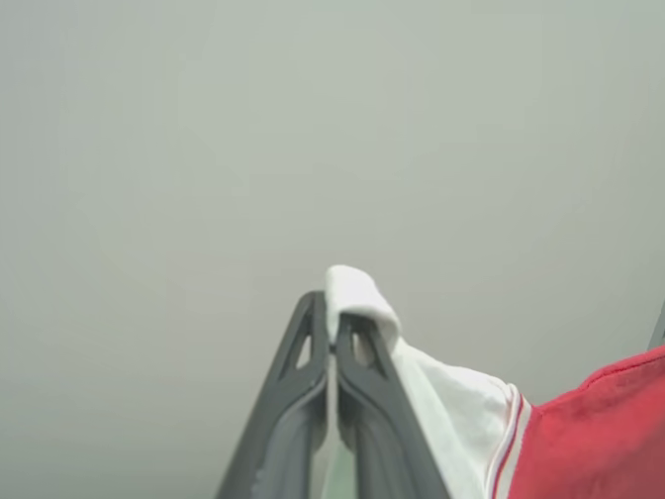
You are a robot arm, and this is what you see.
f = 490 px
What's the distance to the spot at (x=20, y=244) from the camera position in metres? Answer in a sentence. Relative to the camera, the spot at (x=20, y=244) sits at a depth of 0.533 metres.
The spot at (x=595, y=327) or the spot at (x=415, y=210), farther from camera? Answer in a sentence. Seen from the camera, of the spot at (x=595, y=327) and the spot at (x=415, y=210) the further one is the spot at (x=595, y=327).
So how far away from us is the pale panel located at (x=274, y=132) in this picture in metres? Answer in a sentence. From the lens, the pale panel located at (x=274, y=132) is about 0.587 metres away.
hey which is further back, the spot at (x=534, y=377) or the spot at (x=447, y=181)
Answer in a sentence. Comparing how far the spot at (x=534, y=377) and the spot at (x=447, y=181) are from the camera, the farther is the spot at (x=534, y=377).
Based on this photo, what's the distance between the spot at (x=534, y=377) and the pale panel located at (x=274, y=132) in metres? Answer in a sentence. Taking depth into account, the spot at (x=534, y=377) and the pale panel located at (x=274, y=132) are 0.596 metres apart.
